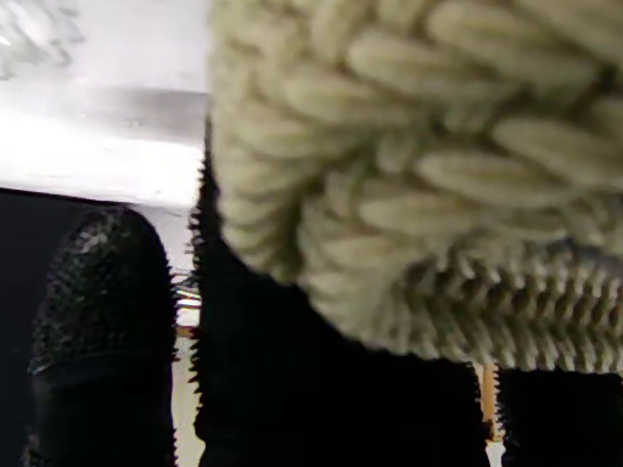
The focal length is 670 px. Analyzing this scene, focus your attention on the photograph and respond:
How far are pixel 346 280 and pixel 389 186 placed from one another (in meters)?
0.012

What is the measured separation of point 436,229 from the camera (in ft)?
0.202

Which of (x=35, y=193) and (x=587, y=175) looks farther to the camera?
(x=35, y=193)

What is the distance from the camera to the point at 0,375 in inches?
6.54

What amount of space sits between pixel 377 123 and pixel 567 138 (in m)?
0.017

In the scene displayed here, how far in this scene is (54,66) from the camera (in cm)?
10.7

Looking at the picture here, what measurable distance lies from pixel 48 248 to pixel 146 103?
0.070 metres

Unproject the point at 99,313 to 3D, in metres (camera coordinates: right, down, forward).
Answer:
(-0.032, 0.012, 0.109)

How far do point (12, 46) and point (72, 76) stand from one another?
0.035ft

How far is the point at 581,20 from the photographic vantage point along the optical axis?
0.164 feet

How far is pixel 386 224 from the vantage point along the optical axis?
0.063m

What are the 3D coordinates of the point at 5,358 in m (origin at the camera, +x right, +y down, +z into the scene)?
(-0.069, 0.029, 0.167)

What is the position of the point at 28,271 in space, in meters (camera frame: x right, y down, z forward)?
(-0.066, 0.009, 0.172)

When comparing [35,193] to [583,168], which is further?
[35,193]

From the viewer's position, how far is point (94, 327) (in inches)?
4.29

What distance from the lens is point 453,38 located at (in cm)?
5.4

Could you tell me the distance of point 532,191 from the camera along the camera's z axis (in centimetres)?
5.7

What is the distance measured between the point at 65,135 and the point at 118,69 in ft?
0.111

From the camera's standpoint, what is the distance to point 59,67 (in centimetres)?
10.8
